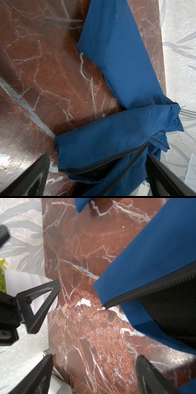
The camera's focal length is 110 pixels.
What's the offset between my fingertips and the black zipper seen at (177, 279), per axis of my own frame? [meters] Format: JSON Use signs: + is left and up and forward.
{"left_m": -0.055, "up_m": 0.065, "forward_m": 0.005}
